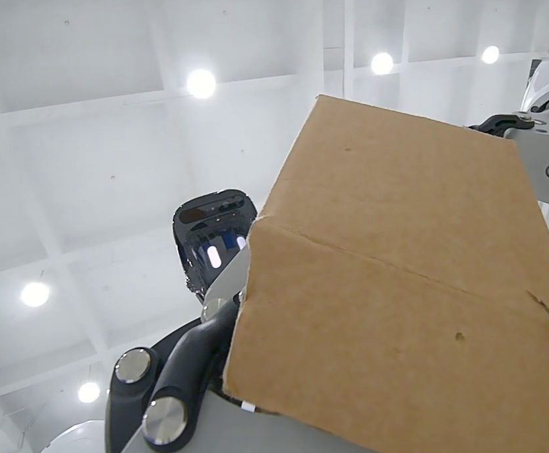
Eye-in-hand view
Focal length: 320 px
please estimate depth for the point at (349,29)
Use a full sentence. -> The distance between the lens and the point at (349,29) is 3.51 metres.
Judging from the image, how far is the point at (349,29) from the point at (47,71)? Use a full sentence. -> Measured in 3D, the distance from the point at (349,29) to the point at (47,71) is 3.18 metres.
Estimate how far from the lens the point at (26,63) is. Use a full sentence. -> Looking through the camera, the point at (26,63) is about 2.94 metres away.
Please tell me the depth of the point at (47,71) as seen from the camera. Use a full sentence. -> The point at (47,71) lies at roughly 3.02 metres from the camera.
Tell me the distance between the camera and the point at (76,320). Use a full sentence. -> The image puts the point at (76,320) at a depth of 4.29 metres.
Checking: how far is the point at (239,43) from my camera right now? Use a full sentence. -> The z-distance from the camera to the point at (239,43) is 3.37 metres.
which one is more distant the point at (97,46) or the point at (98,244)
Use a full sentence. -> Given the point at (97,46) and the point at (98,244), the farther one from the lens is the point at (98,244).
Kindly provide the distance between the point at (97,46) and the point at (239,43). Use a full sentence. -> The direct distance between the point at (97,46) and the point at (239,43) works out to 1.38 metres.
